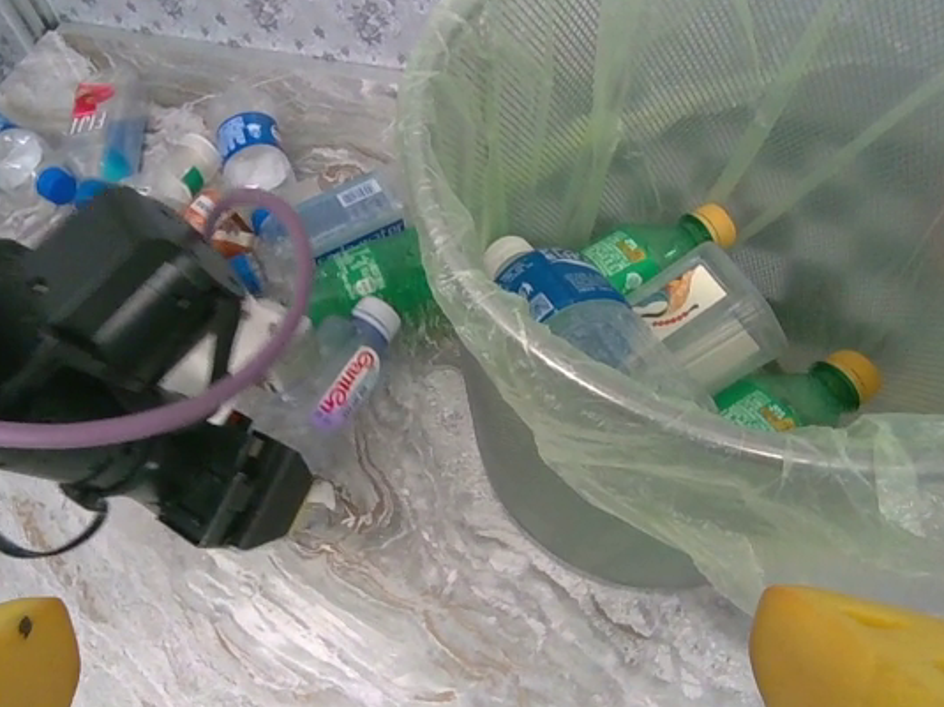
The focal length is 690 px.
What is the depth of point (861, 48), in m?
0.315
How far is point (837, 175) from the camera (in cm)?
35.8
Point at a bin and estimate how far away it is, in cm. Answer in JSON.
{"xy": [593, 87], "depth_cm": 34.6}
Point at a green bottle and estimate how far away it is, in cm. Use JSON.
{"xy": [634, 251], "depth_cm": 39.4}
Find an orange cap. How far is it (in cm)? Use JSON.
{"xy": [860, 372], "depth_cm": 35.8}
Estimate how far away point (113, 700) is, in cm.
42.6
